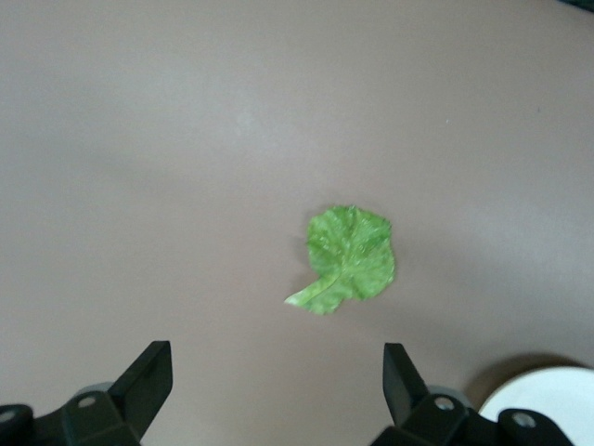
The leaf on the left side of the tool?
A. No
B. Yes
A
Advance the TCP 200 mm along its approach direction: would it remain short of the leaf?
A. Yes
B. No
A
